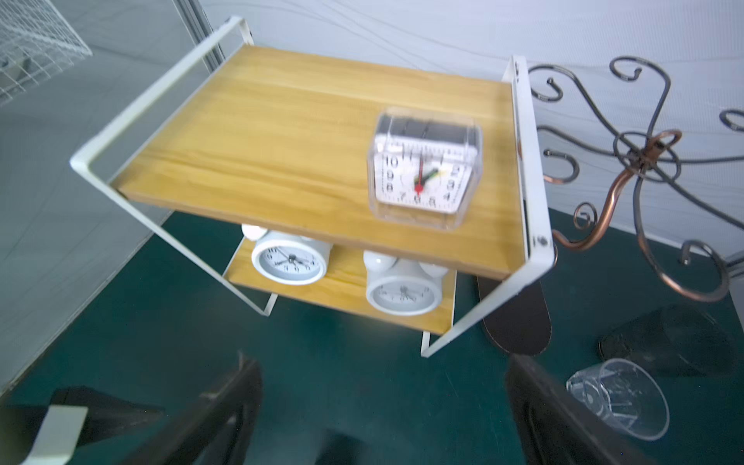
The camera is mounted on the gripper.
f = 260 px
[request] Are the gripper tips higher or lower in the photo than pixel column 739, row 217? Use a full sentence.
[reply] The gripper tips are lower in the photo.
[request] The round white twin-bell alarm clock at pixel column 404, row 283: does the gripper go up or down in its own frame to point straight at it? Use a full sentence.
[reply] To aim directly at the round white twin-bell alarm clock at pixel column 404, row 283, the end effector must shift, in its own frame, down.
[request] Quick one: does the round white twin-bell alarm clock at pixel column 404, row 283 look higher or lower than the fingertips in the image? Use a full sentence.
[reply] The round white twin-bell alarm clock at pixel column 404, row 283 is higher in the image.
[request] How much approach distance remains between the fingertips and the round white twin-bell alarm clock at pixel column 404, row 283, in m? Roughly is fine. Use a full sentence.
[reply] The approach-axis offset between the TCP and the round white twin-bell alarm clock at pixel column 404, row 283 is 0.16 m.
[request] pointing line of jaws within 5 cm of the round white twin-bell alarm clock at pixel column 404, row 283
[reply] nope
